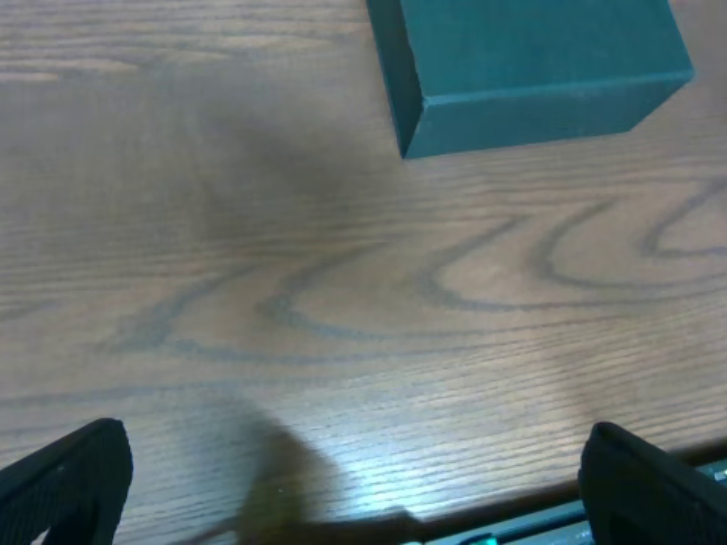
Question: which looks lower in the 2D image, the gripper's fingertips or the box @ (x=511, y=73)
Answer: the gripper's fingertips

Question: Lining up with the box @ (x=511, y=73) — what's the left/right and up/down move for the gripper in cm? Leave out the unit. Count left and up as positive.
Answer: [-10.7, +4.8]

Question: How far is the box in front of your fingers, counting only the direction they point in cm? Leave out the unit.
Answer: 28.3

